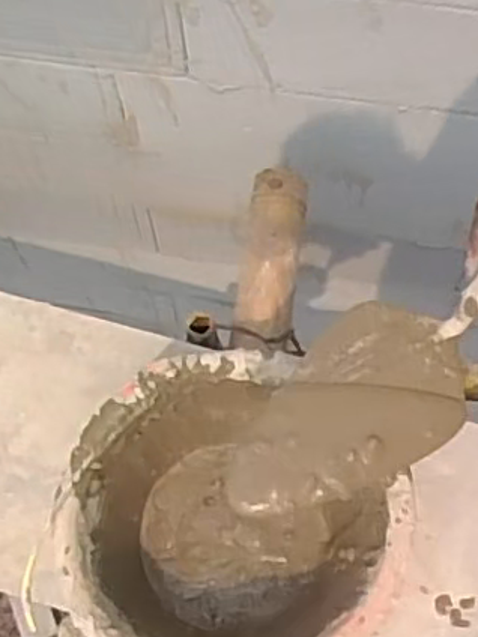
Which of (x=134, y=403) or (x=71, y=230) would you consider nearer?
(x=134, y=403)

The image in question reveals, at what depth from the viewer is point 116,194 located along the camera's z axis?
1.700 m

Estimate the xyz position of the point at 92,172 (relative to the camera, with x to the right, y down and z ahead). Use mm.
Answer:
(-264, -263, 1629)

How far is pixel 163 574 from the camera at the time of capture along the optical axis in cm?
89.7

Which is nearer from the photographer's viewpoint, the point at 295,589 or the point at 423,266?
the point at 295,589

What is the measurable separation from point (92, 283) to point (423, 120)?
1116mm

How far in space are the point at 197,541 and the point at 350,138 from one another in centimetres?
73.4

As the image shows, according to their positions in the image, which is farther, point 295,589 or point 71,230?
point 71,230

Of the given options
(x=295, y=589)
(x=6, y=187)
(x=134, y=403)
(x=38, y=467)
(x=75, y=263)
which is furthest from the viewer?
(x=75, y=263)

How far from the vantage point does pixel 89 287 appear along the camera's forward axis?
87.51 inches

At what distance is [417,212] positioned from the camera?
5.123 feet

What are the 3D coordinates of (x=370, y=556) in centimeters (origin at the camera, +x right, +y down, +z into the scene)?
(11.4, 20.7, 75.7)

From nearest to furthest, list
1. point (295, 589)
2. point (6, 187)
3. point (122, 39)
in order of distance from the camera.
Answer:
point (295, 589) → point (122, 39) → point (6, 187)

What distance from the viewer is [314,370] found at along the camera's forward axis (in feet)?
1.648

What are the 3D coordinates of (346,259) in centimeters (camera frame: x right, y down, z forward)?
(22.1, -12.1, 182.1)

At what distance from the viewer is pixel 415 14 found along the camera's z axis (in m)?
1.111

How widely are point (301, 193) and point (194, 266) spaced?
2.635 feet

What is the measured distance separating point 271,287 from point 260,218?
100 mm

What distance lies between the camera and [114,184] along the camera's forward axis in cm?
166.3

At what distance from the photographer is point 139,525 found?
0.936 meters

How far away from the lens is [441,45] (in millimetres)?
1159

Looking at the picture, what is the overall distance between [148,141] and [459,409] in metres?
1.101

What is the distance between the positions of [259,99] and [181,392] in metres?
0.681
